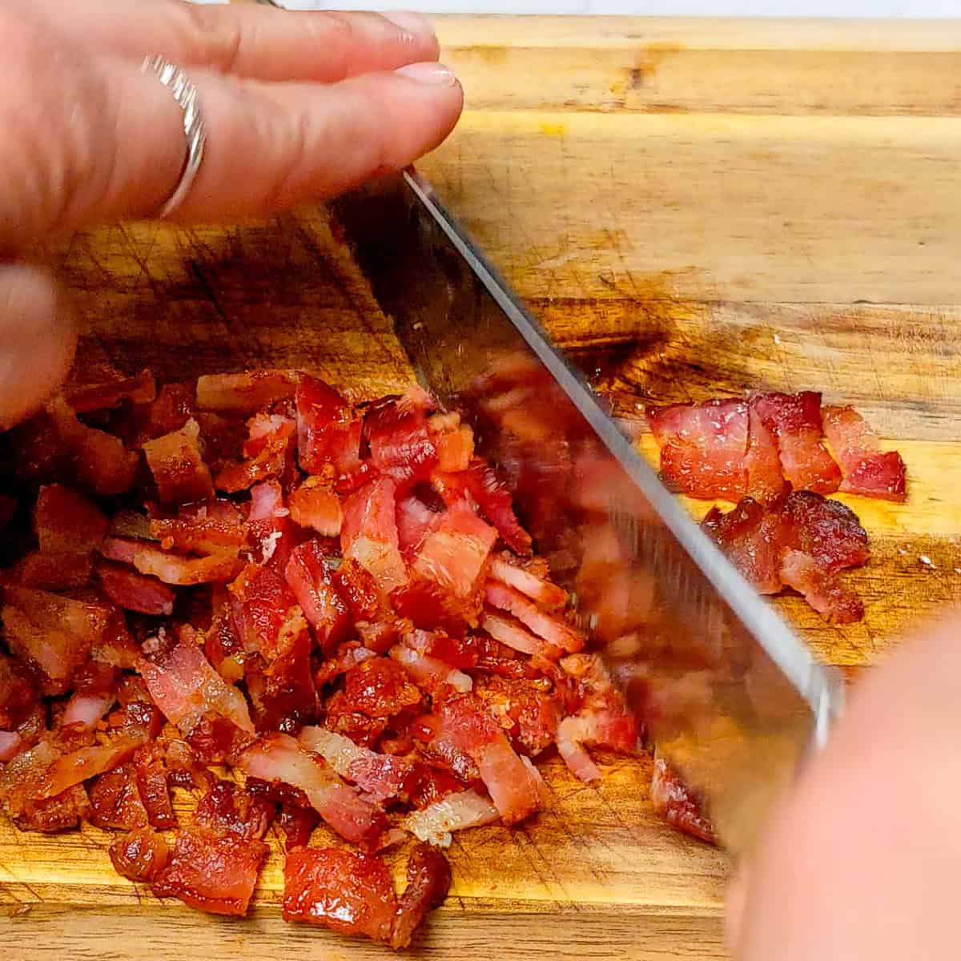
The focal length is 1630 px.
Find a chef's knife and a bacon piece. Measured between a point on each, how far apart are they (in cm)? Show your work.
Chef's knife: at (602, 515), depth ~ 29.0 cm
Bacon piece: at (314, 786), depth ~ 27.8 cm
Gap across the image ~ 6.8 cm
Depth gap = 29.0 - 27.8 = 1.2 cm
Total distance = sqrt(gap across the image**2 + depth gap**2) = sqrt(6.8**2 + 1.2**2) = 6.9 cm
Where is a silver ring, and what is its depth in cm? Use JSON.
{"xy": [190, 124], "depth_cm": 26.3}
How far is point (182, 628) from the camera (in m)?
0.300
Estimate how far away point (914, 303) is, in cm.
33.9
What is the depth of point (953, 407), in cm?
33.0
